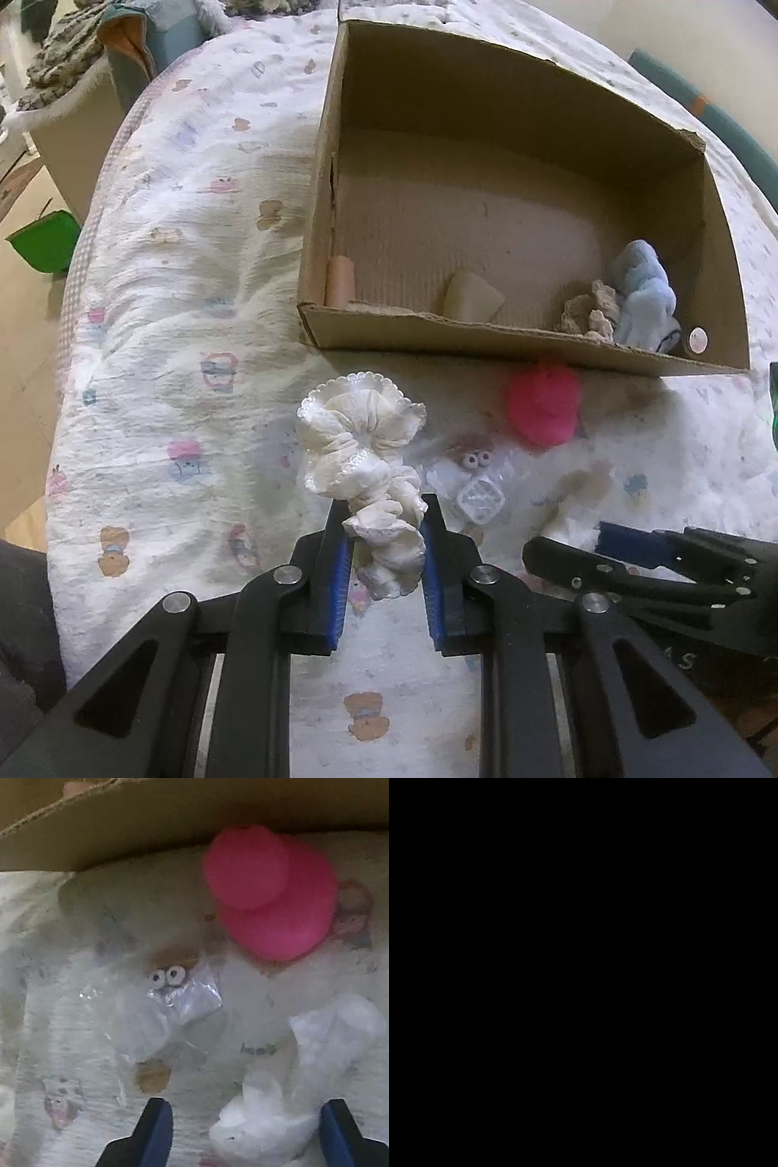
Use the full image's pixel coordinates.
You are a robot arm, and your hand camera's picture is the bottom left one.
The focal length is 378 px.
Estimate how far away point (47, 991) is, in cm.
18.0
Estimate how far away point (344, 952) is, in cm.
12.8
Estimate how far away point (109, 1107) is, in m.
0.159
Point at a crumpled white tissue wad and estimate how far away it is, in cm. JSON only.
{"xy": [293, 1122], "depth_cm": 11.1}
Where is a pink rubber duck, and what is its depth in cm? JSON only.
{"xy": [269, 895], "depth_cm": 11.2}
